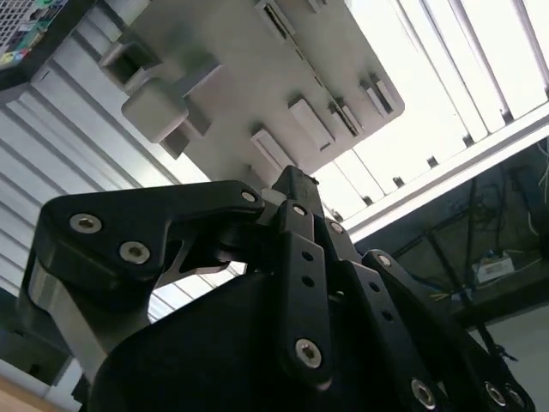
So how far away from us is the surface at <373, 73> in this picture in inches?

I'd say 12.2 in.

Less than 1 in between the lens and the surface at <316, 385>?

nope

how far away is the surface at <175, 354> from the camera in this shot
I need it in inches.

Close to 2.4 in.

